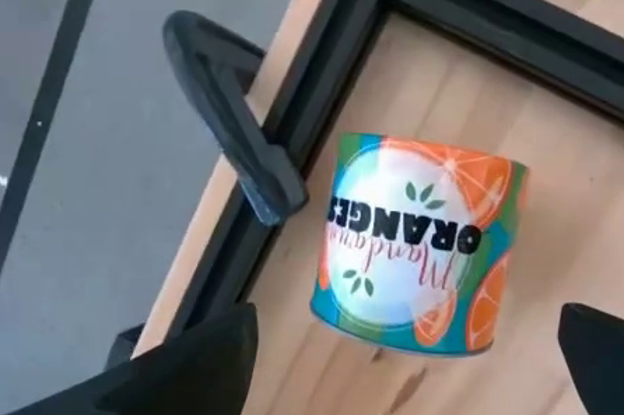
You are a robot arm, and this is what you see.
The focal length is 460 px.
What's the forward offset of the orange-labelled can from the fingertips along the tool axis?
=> 0.024 m.
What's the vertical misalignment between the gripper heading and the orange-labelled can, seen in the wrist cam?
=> Move 0.008 m up.
